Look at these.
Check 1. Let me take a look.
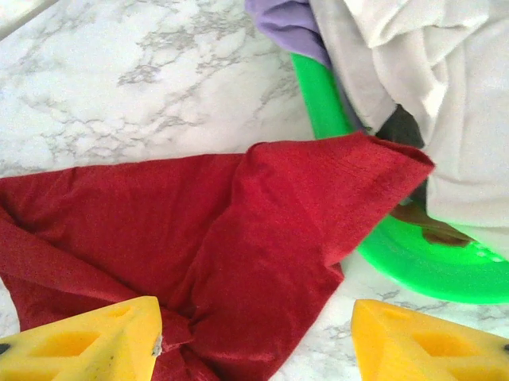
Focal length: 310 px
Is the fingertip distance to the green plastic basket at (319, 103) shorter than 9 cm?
No.
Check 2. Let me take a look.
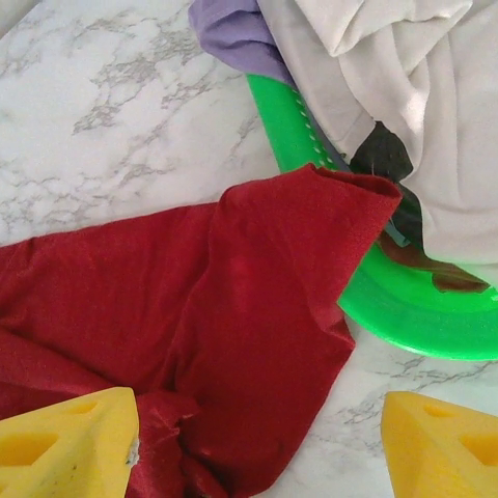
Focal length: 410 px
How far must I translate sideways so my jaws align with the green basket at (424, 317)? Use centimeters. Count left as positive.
-7.2
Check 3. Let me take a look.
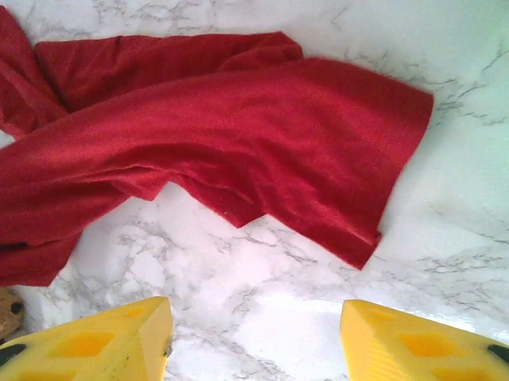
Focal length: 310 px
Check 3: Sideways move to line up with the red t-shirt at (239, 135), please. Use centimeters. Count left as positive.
1.5
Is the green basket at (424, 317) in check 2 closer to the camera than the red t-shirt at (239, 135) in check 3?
Yes.
